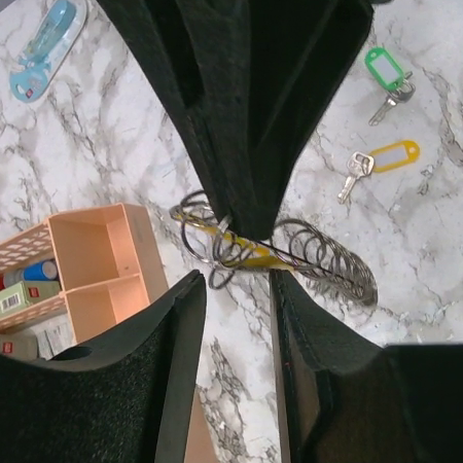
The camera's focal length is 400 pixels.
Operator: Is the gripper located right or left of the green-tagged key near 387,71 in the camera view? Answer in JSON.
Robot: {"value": "left"}
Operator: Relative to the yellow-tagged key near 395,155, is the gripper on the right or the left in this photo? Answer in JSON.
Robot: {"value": "left"}
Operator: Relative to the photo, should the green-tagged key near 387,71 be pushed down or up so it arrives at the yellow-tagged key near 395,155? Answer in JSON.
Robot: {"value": "down"}
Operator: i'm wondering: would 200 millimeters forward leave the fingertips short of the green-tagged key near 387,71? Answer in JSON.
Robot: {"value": true}
